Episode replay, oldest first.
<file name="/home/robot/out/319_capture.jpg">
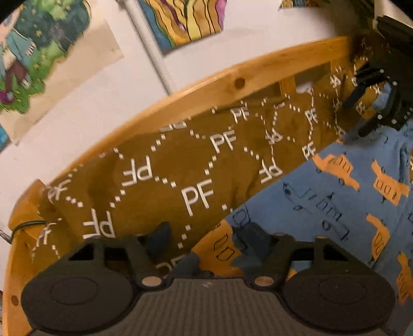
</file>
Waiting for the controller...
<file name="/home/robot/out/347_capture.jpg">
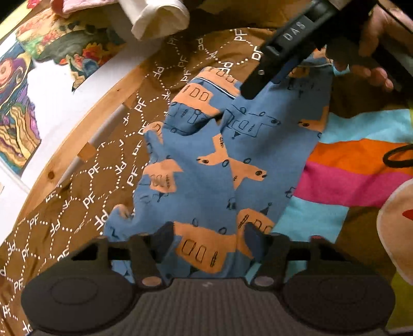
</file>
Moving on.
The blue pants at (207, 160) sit nine inches from the camera.
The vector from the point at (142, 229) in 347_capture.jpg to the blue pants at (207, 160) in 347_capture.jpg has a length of five inches.
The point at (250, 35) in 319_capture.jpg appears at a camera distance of twelve inches.
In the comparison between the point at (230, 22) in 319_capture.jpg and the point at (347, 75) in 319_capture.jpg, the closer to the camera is the point at (230, 22) in 319_capture.jpg.
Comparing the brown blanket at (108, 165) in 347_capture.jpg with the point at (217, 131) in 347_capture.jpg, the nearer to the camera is the point at (217, 131) in 347_capture.jpg.
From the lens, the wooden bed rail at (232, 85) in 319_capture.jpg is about twelve inches away.
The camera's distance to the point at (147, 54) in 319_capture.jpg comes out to ten inches.
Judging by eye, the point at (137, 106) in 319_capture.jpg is thirteen inches from the camera.
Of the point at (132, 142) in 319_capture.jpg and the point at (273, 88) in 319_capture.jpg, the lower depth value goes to the point at (132, 142) in 319_capture.jpg.
